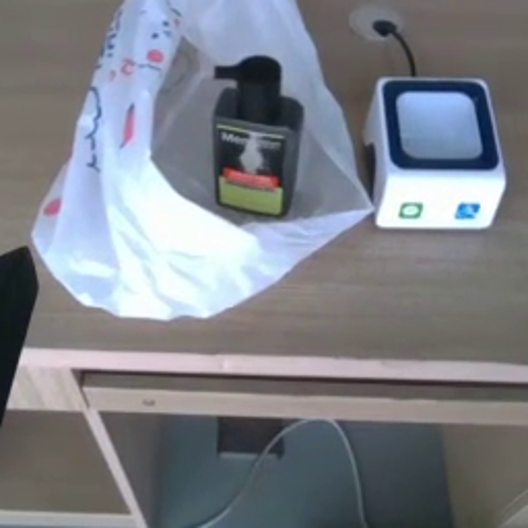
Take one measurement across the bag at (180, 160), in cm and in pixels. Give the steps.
Physical span ≈ 23.2 cm
Opposite edges: (119, 9), (238, 301)
Apparent span = √((238 − 119)² + (301 − 9)²) = 315 px
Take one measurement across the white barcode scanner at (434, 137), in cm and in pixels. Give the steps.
Physical span ≈ 12.1 cm
Opposite edges: (434, 79), (434, 227)
Apparent span = 227 − 79 = 148 px
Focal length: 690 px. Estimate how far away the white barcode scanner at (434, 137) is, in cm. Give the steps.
Depth = focal length × physical span ÷ apparent span = 690 × 12.1 ÷ 148 = 56.4 cm
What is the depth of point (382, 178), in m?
0.520
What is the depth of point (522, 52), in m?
0.677
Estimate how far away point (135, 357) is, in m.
0.487
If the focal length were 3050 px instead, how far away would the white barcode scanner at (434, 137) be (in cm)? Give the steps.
Depth = focal length × physical span ÷ apparent span = 3050 × 12.1 ÷ 148 = 249.4 cm
